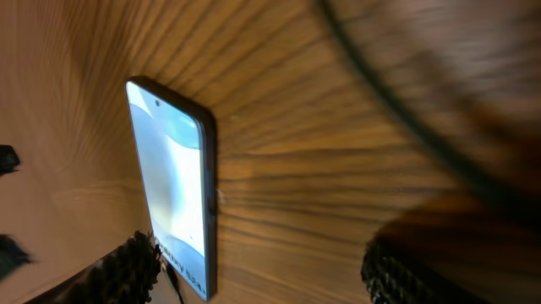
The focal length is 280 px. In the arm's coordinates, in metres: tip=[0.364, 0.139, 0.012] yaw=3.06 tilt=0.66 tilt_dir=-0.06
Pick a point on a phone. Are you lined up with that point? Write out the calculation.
Phone: at (173, 125)
Going straight down, the gripper lands at: (305, 214)
Error right in the picture ~ -0.074 m
Error up in the picture ~ 0.025 m
Picture right, in the arm's axes = (cos(yaw), sin(yaw)) = (cos(3.06), sin(3.06)) = (-0.997, 0.082)
Picture up, in the arm's axes = (-sin(yaw), cos(yaw)) = (-0.082, -0.997)
Move = error right * picture right + error up * picture up = -0.074 * (-0.997, 0.082) + 0.025 * (-0.082, -0.997) = (0.072, -0.031) m
Goal = tip + move = (0.364, 0.139) + (0.072, -0.031) = (0.436, 0.108) m
Length of the move = sqrt(0.072**2 + (-0.031)**2) = 0.078 m
Lined up (within 0.02 m)? 0.078 >= 0.02, so no
